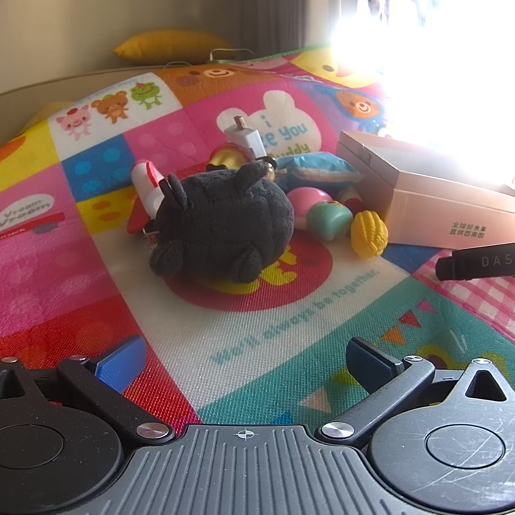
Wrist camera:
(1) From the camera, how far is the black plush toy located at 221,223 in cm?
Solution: It's roughly 17.5 cm from the lens.
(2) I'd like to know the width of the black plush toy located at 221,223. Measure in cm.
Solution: About 8.4 cm across.
